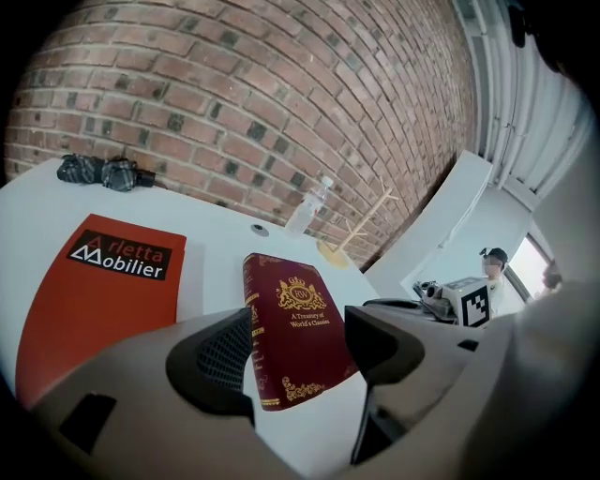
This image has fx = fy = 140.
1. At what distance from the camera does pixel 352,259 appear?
98.0 centimetres
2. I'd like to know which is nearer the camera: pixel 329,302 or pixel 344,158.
Pixel 329,302
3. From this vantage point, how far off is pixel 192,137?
24.8 centimetres
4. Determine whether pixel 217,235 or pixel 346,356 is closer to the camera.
Pixel 346,356
